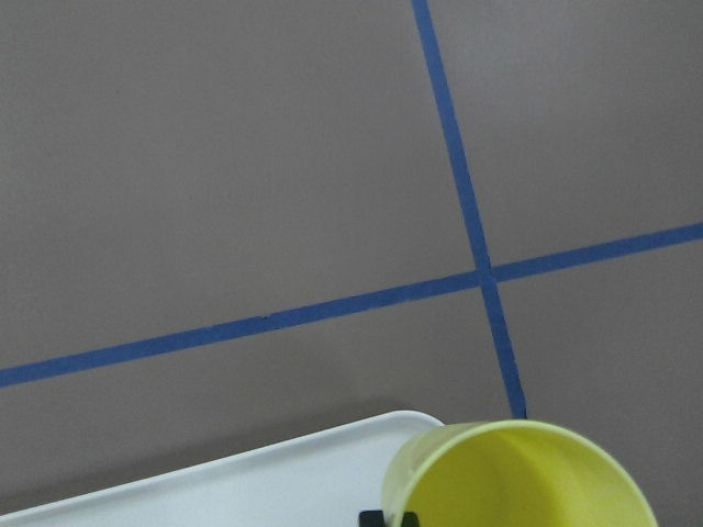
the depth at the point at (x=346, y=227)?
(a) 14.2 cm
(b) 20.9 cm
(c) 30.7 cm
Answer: c
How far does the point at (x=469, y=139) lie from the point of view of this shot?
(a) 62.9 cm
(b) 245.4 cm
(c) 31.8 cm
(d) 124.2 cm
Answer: c
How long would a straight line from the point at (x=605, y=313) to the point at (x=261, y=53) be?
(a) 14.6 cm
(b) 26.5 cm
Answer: b
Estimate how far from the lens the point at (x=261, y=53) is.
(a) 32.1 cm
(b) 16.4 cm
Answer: a
